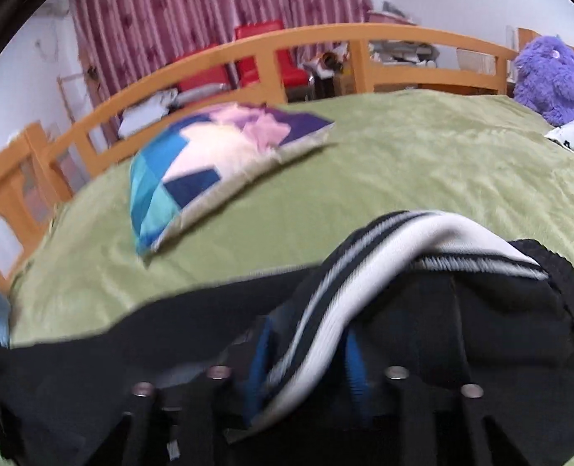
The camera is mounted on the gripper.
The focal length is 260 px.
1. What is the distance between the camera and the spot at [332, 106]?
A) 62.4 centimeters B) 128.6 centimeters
A
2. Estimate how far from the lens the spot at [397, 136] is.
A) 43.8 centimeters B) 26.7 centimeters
A
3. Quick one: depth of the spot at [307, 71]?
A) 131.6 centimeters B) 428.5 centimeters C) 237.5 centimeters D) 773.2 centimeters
A
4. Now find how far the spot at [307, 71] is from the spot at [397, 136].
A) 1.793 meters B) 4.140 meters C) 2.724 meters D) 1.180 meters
D
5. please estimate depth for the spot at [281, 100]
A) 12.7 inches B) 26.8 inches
B
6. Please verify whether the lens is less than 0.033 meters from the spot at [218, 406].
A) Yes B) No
B
